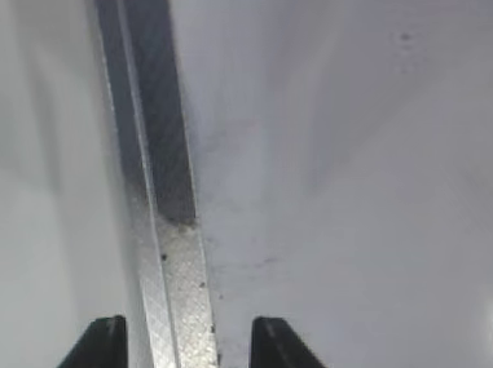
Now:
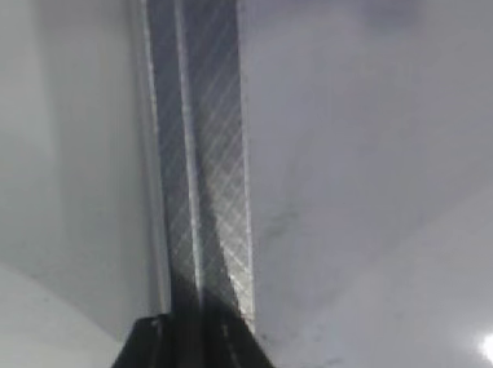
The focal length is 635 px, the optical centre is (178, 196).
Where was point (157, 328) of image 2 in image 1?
on the gripper
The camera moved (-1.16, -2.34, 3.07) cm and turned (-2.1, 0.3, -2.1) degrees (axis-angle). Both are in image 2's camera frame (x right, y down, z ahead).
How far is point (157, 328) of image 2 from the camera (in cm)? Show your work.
Match in image 1: it moves with the camera, so can't triangulate
Depth ≈ 11.0 cm
